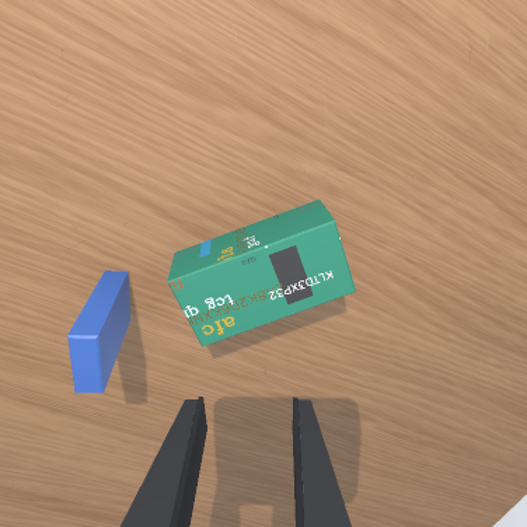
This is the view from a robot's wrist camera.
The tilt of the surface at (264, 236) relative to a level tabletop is 90 degrees.
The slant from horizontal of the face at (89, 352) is 0 degrees.
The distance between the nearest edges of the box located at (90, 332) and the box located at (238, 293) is 3 cm.
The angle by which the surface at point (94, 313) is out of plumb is 0 degrees.
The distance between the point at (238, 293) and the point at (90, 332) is 7 cm.
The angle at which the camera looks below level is 63 degrees.
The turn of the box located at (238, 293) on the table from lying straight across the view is 20 degrees.
